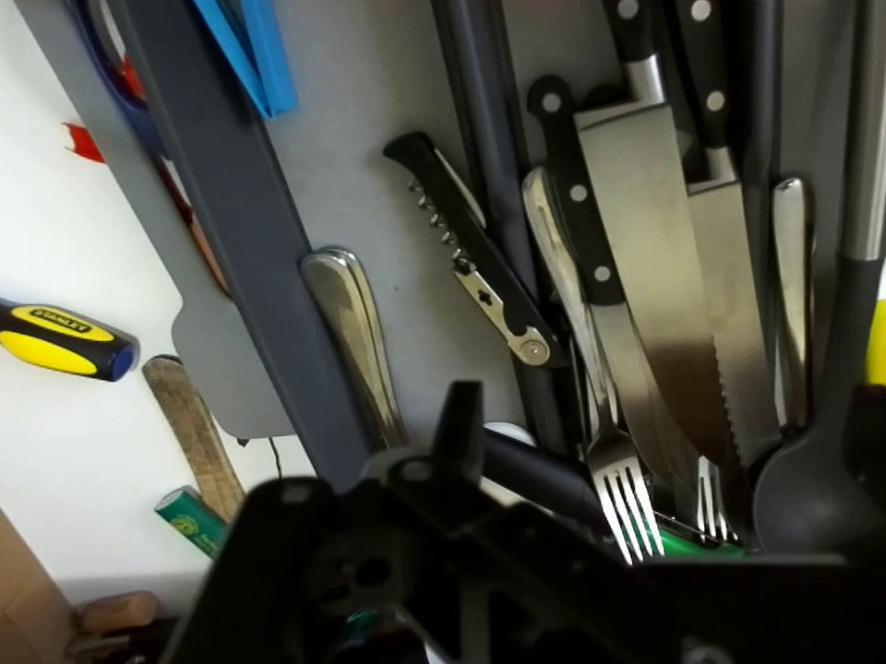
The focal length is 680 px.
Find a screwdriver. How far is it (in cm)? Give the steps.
Location: (43, 333)
Edges: (27, 362), (42, 304)
Size in pixels = √((42 - 27)² + (362 - 304)²) = 60 px
Actual size ≈ 3.0 cm
Distance = focal length × actual size / size in pixels = 680 × 3.0 / 60 = 34.0 cm
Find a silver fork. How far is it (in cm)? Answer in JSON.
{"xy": [627, 490], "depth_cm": 35.6}
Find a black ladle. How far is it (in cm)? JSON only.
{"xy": [814, 490], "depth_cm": 35.2}
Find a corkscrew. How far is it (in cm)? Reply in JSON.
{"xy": [482, 259], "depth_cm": 30.5}
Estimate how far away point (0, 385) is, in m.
0.388
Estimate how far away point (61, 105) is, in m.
0.298
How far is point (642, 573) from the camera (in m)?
0.086
